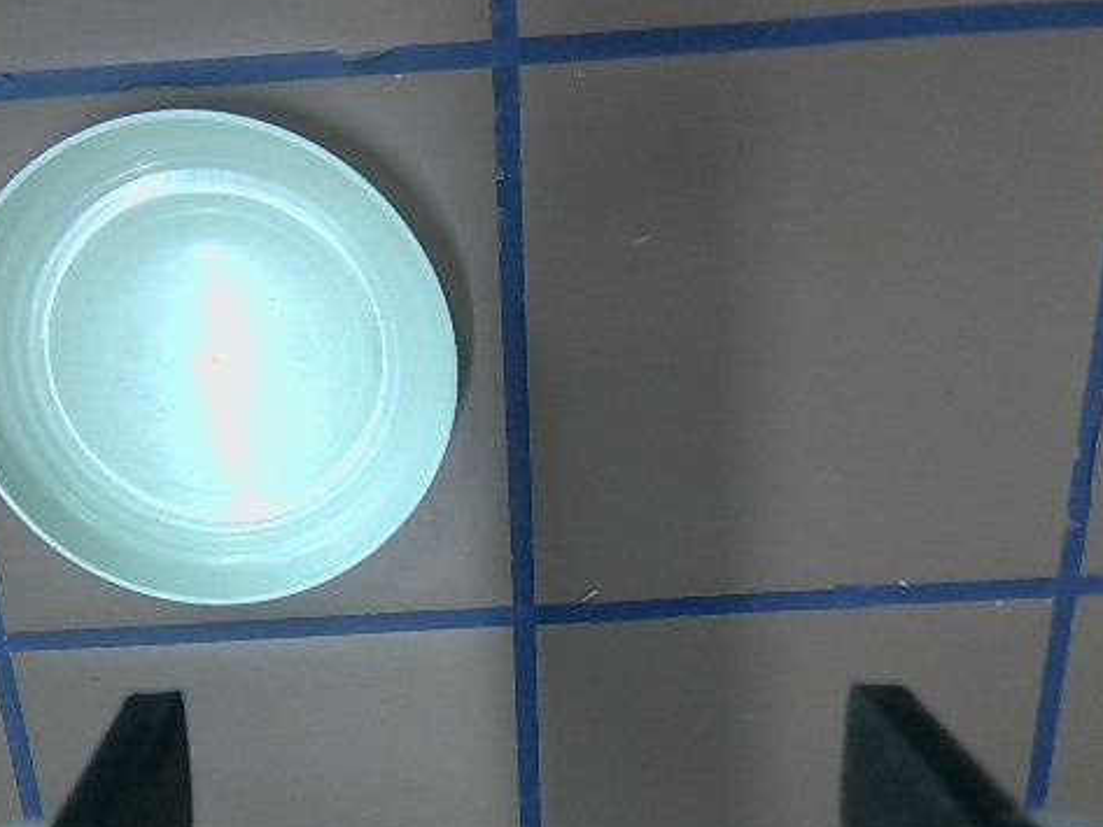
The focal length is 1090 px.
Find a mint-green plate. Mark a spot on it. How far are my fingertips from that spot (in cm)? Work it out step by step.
Where the fingertips would meet: at (514, 708), depth ≈ 15.9 cm
Mint-green plate: at (201, 331), depth ≈ 43.7 cm
Forward = object depth − fingertip depth = 43.7 − 15.9 = 27.8 cm
Right of the fingertips ≈ -10.5 cm
Down from the fingertips ≈ -8.4 cm
Total distance = √(forward² + right² + down²) = √(27.8² + (-10.5)² + (-8.4)²) = 30.9 cm
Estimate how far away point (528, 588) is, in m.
0.48
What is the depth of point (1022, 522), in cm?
46.8
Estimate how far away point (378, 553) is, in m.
0.47
